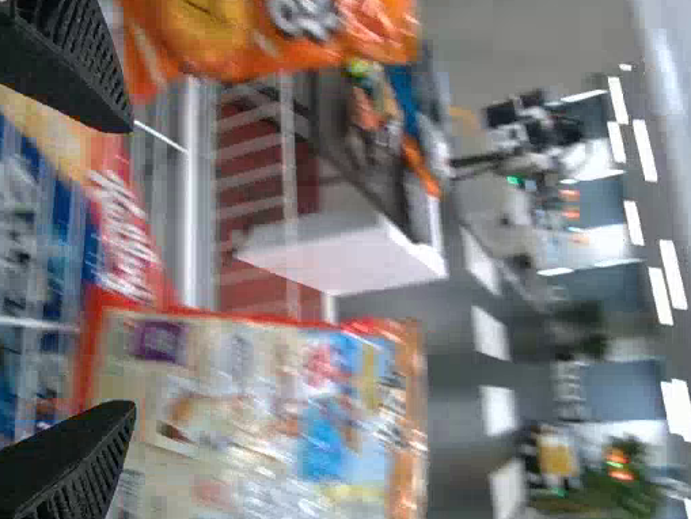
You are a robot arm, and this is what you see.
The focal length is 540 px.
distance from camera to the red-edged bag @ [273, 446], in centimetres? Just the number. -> 30.3
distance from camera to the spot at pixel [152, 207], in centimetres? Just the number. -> 41.6
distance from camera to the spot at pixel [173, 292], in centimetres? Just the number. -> 41.9
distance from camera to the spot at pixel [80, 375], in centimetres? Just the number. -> 31.0
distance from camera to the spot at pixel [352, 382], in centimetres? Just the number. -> 32.3
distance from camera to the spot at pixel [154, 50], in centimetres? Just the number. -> 38.8
